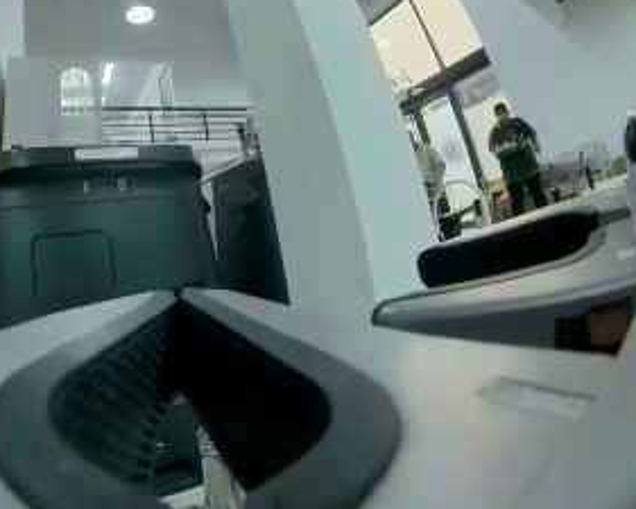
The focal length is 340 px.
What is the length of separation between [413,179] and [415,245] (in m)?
0.122

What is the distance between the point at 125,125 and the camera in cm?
421.5

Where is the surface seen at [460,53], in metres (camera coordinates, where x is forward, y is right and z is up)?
(5.025, 2.449, 2.857)

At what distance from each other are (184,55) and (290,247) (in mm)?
5941

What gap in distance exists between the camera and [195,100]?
5244 mm

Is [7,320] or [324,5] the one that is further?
[324,5]

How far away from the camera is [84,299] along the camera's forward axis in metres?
0.564

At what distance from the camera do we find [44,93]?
3.748 ft

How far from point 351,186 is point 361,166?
44mm

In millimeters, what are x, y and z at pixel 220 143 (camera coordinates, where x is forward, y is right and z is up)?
(5485, -1563, 1830)

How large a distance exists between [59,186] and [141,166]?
0.179m

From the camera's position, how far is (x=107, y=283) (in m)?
0.593

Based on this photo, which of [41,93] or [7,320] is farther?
[41,93]

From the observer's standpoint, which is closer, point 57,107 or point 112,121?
point 57,107

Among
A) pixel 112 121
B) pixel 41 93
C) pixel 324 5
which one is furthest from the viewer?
pixel 112 121

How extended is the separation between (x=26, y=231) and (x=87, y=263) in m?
0.135

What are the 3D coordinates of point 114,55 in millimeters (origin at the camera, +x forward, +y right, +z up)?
(4396, -3283, 3293)

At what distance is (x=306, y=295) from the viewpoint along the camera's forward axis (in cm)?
74.4

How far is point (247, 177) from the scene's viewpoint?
1.023 m

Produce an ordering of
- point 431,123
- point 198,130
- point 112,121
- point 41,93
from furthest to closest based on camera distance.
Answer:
point 431,123, point 198,130, point 112,121, point 41,93

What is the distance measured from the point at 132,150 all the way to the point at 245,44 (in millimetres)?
380

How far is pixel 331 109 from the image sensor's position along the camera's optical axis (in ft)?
1.865

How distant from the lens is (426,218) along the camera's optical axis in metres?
0.710
